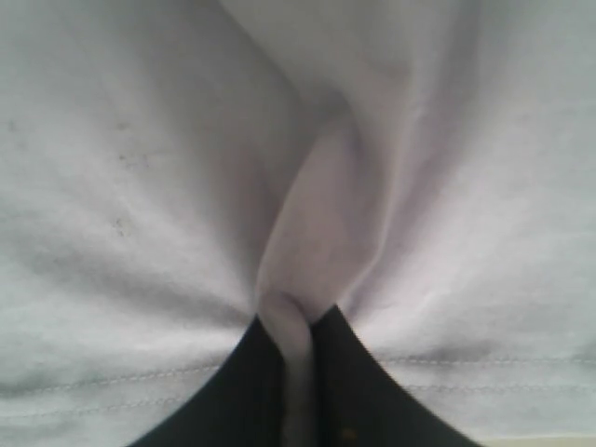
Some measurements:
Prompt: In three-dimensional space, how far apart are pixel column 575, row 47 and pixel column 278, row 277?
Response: The straight-line distance between pixel column 575, row 47 and pixel column 278, row 277 is 0.087 m.

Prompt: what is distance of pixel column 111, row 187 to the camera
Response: The camera sees pixel column 111, row 187 at a depth of 0.118 m.

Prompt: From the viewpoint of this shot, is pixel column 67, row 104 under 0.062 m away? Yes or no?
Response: No

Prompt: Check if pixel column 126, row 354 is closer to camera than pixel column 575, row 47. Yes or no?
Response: No

